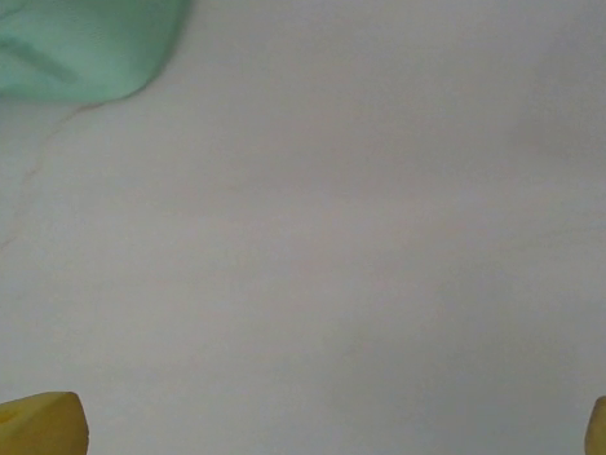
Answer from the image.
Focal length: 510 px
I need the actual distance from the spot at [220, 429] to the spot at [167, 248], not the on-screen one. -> 3.0 inches
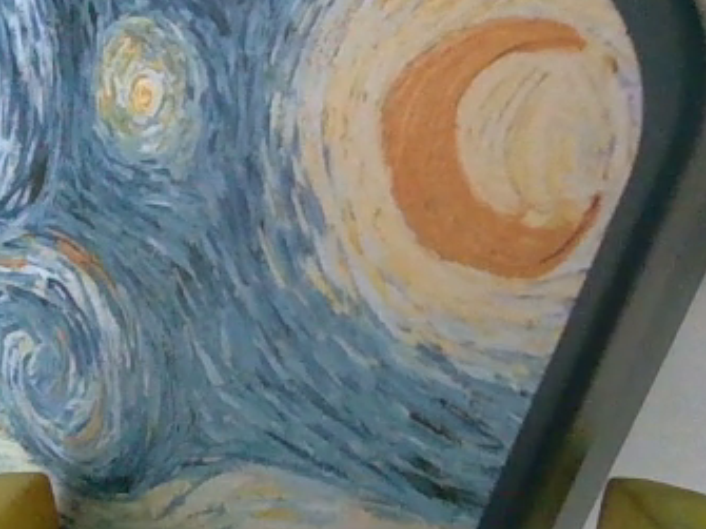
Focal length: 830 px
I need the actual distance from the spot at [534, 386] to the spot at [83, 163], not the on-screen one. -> 2.1 inches
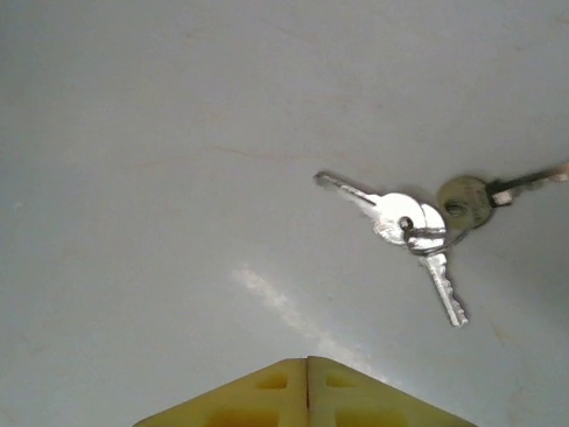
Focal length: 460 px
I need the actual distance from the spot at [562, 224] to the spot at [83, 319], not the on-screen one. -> 7.9 inches
